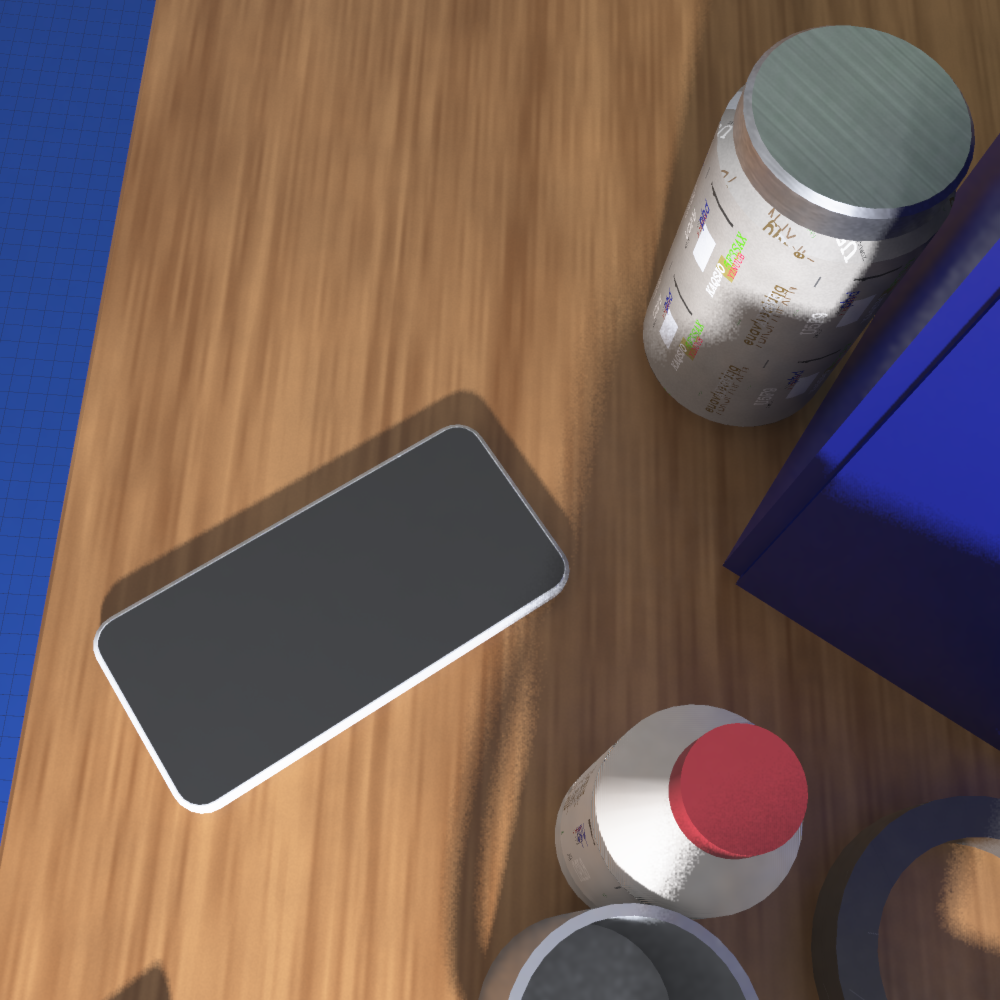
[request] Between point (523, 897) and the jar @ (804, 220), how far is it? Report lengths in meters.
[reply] About 0.231 m, straight-line.
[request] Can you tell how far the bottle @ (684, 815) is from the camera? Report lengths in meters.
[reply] I'd say 0.270 m.
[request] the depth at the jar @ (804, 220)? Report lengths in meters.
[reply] I'd say 0.333 m.
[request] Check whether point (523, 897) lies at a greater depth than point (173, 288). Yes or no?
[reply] No.
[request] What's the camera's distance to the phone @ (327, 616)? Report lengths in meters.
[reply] About 0.406 m from the camera.
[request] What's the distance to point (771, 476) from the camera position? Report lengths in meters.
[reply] Its depth is about 0.448 m.
